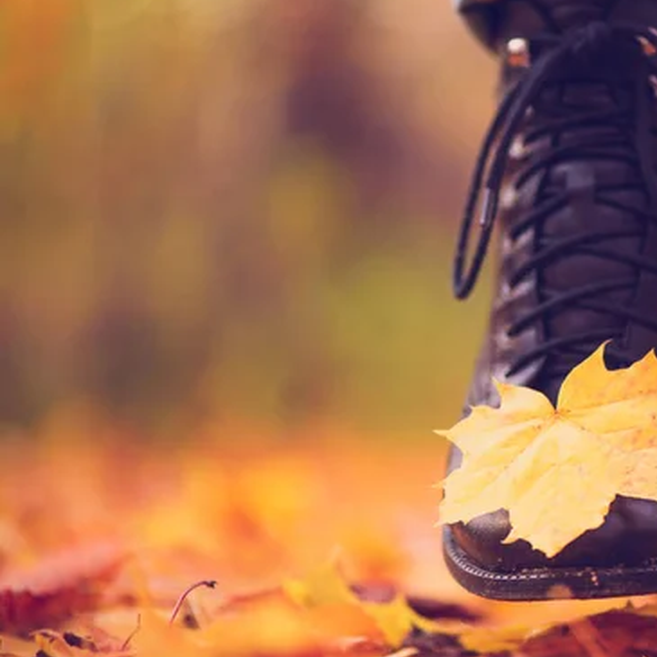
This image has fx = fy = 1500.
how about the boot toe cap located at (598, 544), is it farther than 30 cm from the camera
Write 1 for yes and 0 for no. 1
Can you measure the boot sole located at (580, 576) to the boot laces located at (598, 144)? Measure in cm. 18.6
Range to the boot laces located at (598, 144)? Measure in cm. 64.3
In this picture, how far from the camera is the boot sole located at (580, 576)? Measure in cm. 57.5
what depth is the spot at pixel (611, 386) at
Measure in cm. 59.3
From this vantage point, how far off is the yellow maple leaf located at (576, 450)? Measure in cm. 57.8
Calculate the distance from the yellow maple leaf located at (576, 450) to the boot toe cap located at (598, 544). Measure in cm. 3.7
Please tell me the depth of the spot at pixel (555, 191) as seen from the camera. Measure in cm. 64.4
